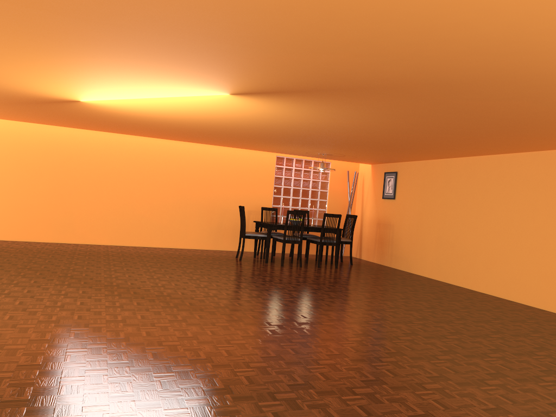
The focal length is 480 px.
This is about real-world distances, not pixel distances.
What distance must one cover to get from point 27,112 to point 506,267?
19.5 feet

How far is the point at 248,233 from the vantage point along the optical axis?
7.11 metres

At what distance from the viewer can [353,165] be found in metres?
9.00

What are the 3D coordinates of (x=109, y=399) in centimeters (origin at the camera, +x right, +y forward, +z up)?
(-72, 207, -82)

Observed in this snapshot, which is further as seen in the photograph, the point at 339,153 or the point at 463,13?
the point at 339,153

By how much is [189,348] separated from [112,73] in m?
1.98

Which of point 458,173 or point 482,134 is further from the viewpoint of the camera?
point 458,173

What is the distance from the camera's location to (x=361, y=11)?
197 cm

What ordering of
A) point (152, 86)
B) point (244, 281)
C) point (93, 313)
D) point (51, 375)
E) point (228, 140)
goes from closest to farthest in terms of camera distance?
point (51, 375)
point (93, 313)
point (152, 86)
point (244, 281)
point (228, 140)

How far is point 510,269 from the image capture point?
18.3ft

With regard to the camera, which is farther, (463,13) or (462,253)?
(462,253)

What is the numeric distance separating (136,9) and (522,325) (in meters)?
4.00

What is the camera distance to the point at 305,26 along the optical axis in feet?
7.18

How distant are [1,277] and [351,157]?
204 inches

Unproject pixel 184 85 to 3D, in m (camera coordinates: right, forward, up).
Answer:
(-0.69, 3.59, 0.92)

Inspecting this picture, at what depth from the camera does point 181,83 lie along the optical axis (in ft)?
11.6

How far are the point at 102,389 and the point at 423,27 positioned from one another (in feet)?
7.03

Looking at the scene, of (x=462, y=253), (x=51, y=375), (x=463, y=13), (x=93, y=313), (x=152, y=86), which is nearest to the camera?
(x=463, y=13)

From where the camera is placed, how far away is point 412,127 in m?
4.56

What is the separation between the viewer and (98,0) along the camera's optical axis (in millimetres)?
2089

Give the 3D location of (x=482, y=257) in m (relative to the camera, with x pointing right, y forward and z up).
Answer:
(2.56, 6.01, -0.61)

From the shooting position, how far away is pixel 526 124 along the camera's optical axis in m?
3.93

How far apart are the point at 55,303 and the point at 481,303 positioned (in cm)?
421
